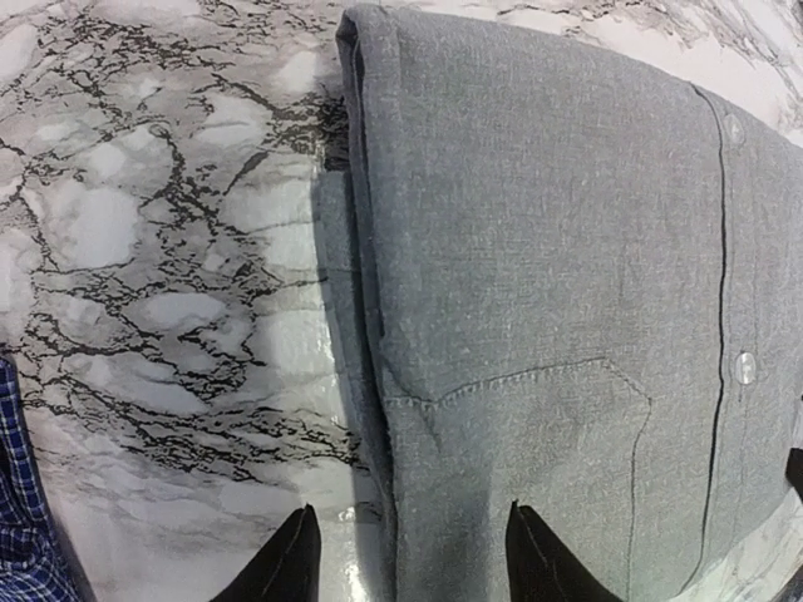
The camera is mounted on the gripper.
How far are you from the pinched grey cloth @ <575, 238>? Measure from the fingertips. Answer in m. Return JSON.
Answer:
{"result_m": 0.09}
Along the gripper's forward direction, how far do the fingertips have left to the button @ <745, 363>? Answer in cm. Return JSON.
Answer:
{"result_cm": 6}
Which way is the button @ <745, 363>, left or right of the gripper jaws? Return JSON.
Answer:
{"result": "right"}
